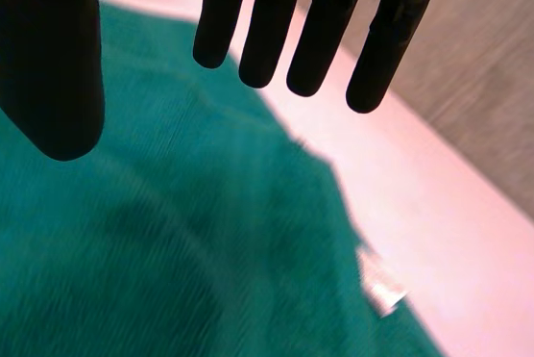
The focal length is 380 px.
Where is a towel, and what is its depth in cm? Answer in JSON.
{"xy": [161, 250], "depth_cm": 20.9}
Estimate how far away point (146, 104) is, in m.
0.293
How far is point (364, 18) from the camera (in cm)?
66.5
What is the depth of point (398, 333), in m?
0.244
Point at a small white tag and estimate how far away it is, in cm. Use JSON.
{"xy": [382, 284], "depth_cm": 26.8}
